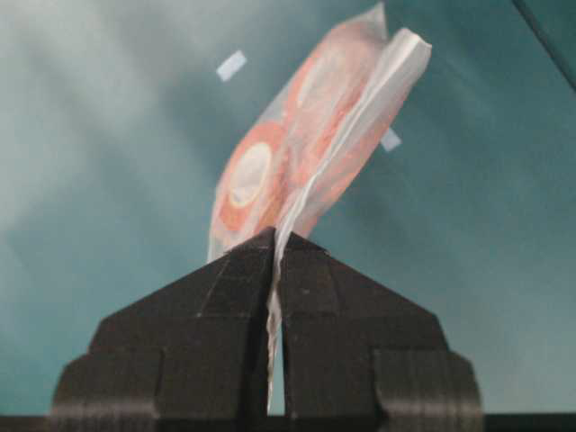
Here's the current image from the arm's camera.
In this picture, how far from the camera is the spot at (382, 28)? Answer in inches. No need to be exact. The camera is 12 inches from the spot at (382, 28).
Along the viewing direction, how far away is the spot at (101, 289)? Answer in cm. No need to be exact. 38 centimeters.
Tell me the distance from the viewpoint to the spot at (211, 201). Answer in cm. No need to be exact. The depth is 34 centimeters.
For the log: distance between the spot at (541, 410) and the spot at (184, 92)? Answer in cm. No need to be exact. About 26 centimeters.
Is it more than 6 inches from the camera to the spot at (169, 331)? No.
